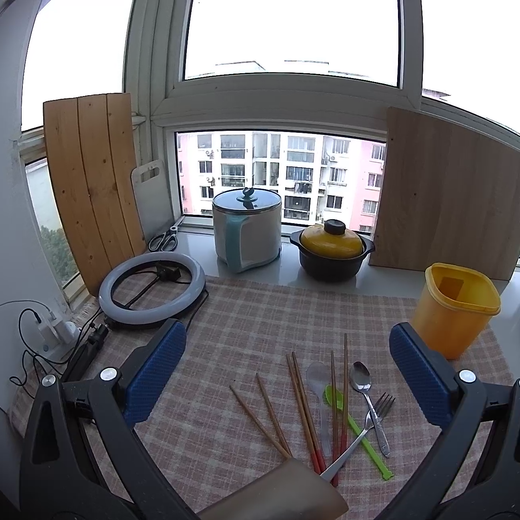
Could you check which is nearer to the camera, the checked cloth or the yellow-lidded casserole? Format: JSON
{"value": "checked cloth"}
What is the direct line distance between the checked cloth at (245, 320) and the metal fork at (381, 404) (inches)? Format: JSON
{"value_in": 11.1}
Can you estimate how wide the white pot actually is (inches)? Format: JSON
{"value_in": 6.3}
Order the green plastic spoon at (373, 455) and the metal spoon at (361, 378) by distance to the camera: which is closest? Format: JSON
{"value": "green plastic spoon"}
